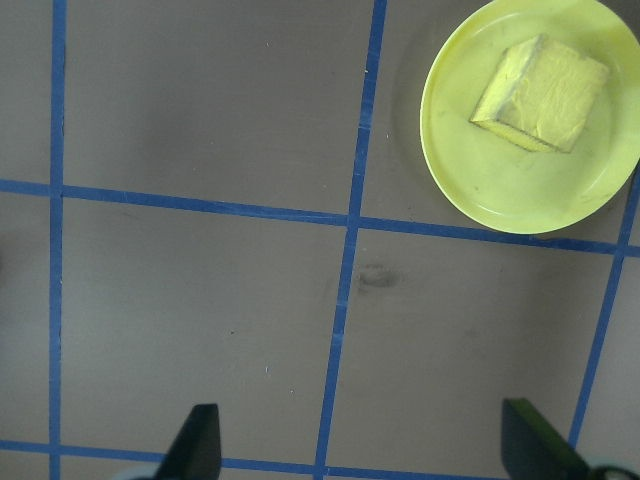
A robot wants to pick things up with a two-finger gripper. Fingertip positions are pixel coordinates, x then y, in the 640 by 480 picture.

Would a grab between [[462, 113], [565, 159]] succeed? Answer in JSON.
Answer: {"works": true}

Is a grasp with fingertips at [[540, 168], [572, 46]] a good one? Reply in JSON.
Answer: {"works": true}

